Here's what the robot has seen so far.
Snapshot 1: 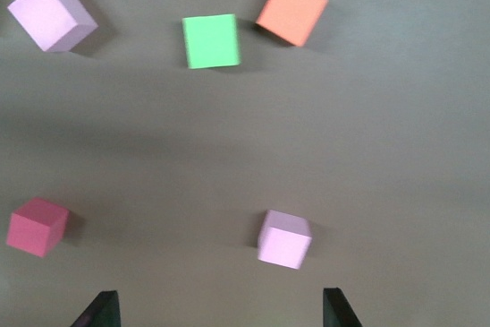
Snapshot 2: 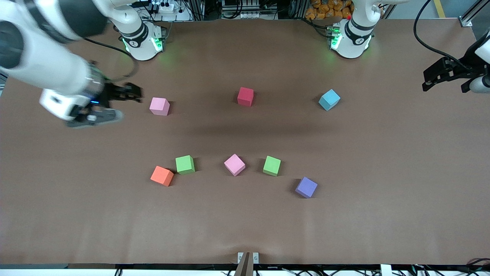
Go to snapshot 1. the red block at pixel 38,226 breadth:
8 cm.
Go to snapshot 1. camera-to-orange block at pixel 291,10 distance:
40 cm.
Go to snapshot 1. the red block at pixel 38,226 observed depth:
52 cm.
